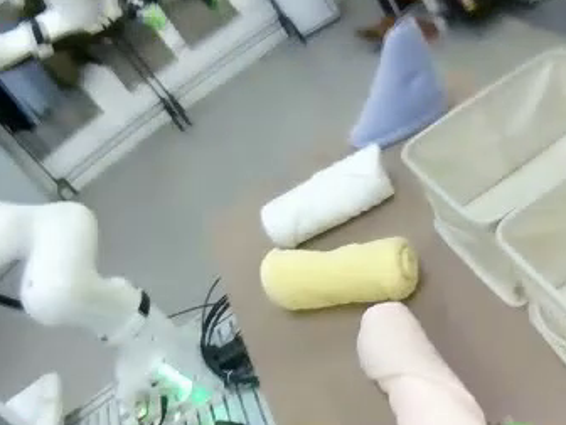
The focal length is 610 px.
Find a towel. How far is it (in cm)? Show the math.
Location: (349, 188)
Endpoints: (264, 230), (383, 170)
Size in the image = √((383 − 264)² + (230 − 170)²) = 133 px
Actual size ≈ 20.9 cm
Distance from the camera = focal length × actual size / size in the image = 610 × 20.9 / 133 = 95.9 cm
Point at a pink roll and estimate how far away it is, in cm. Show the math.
Location: (438, 415)
Endpoints: (392, 408), (454, 374)
Size in the image = √((454 − 392)² + (408 − 374)²) = 71 px
Actual size ≈ 7.2 cm
Distance from the camera = focal length × actual size / size in the image = 610 × 7.2 / 71 = 61.9 cm
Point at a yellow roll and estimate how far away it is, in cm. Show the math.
Location: (359, 272)
Endpoints: (261, 282), (417, 266)
Size in the image = √((417 − 261)² + (282 − 266)²) = 157 px
Actual size ≈ 22.1 cm
Distance from the camera = focal length × actual size / size in the image = 610 × 22.1 / 157 = 85.9 cm
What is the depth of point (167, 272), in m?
2.954
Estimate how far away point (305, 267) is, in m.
0.830
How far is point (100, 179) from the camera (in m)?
4.391
